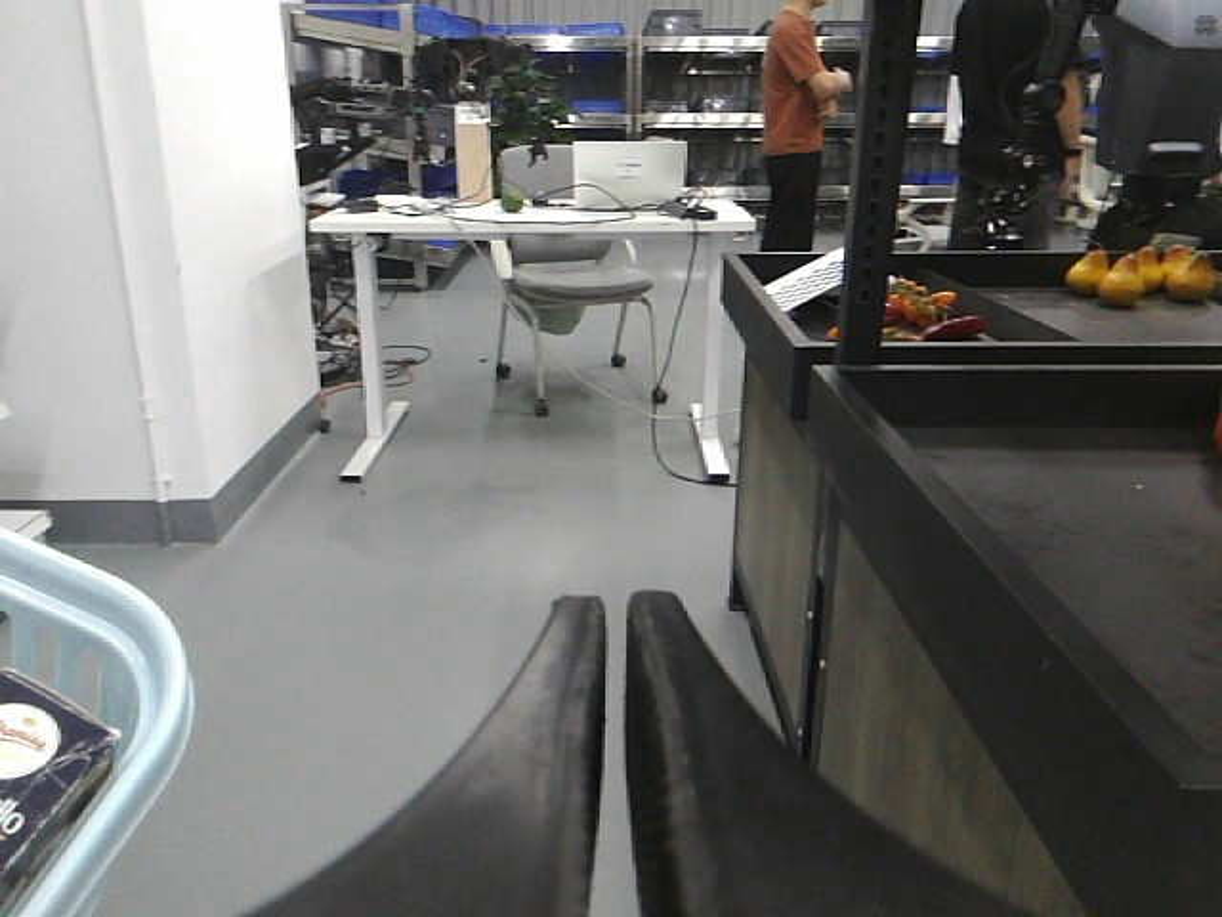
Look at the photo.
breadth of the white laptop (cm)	18
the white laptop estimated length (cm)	32
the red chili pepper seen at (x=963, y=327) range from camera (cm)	151
